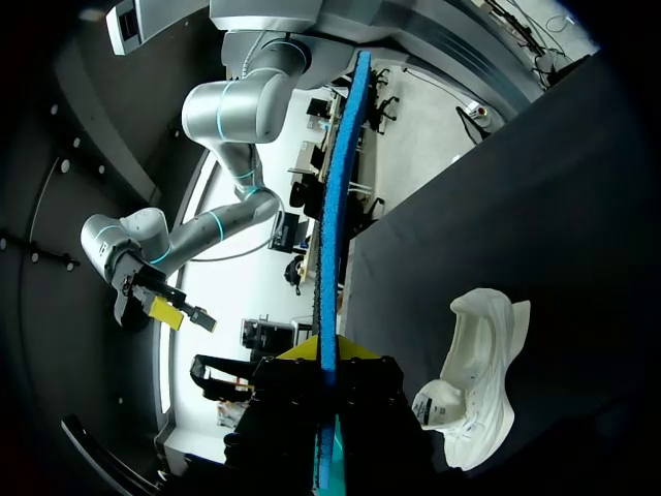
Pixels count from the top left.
Give the depth of the surface at (219, 275) relative to the camera. [centimeters] Leave out the unit.
288.2

Give the depth of the shoe at (479, 375) relative to the camera. [centimeters] Leave out the unit.
17.3

Give the depth of the surface at (489, 352) relative to the camera. [centimeters] Leave out the unit.
18.2

Give the depth of the surface at (148, 227) relative to the camera. [centimeters] Leave out the unit.
32.5

Give the depth of the insole at (333, 249) relative to the camera. [centimeters] Leave out the unit.
8.0

